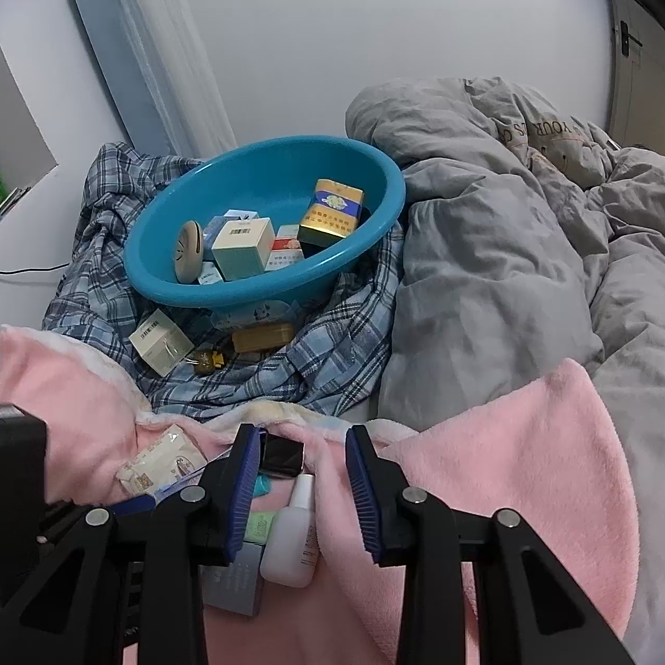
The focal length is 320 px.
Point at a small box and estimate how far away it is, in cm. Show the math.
Position in the image: (242, 245)
Edge pixels: (212, 254), (273, 242)
Size in the image = sqrt((273 - 212)^2 + (254 - 242)^2) = 62 px
Real size ≈ 7.4 cm
Depth = focal length * real size / size in the image = 320 * 7.4 / 62 = 38.2 cm
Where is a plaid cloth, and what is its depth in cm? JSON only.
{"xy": [333, 363], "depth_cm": 28.9}
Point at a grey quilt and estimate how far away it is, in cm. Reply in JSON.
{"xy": [549, 242], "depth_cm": 21.5}
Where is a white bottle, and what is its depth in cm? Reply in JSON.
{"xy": [289, 560], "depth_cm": 19.4}
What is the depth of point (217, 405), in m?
0.305
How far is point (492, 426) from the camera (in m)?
0.148
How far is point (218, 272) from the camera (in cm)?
37.8
